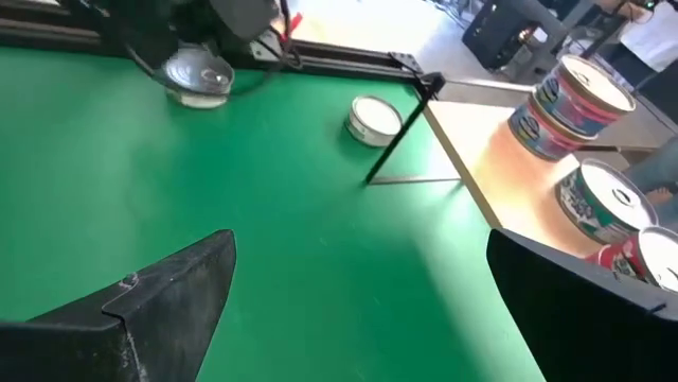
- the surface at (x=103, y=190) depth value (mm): 344
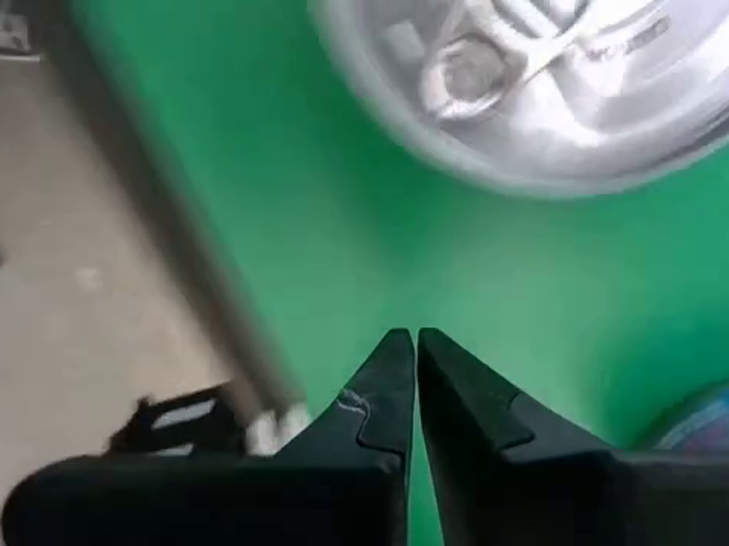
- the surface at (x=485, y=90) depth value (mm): 118
